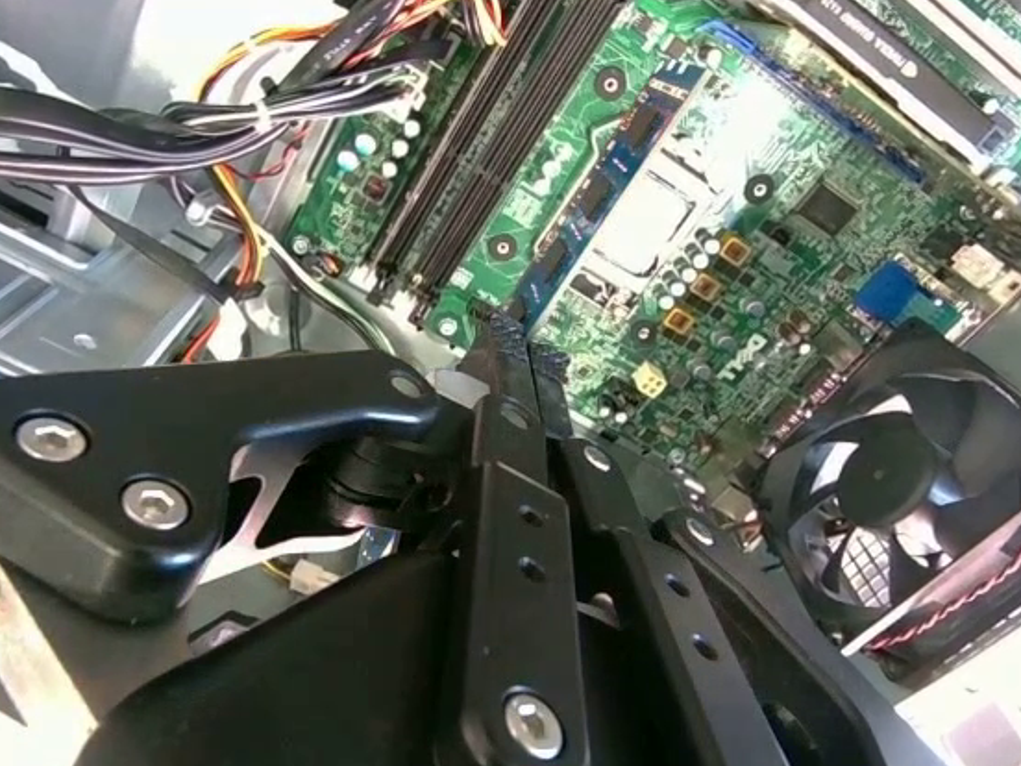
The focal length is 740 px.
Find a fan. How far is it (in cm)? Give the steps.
Location: (901, 478)
Opposite edges: (795, 584), (999, 380)
Apparent span = √((999 − 795)² + (584 − 380)²) = 288 px
Real span ≈ 9.4 cm
Depth = focal length × real span / apparent span = 740 × 9.4 / 288 = 24.2 cm
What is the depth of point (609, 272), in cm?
30.5
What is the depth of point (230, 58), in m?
0.27
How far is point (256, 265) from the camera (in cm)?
29.0
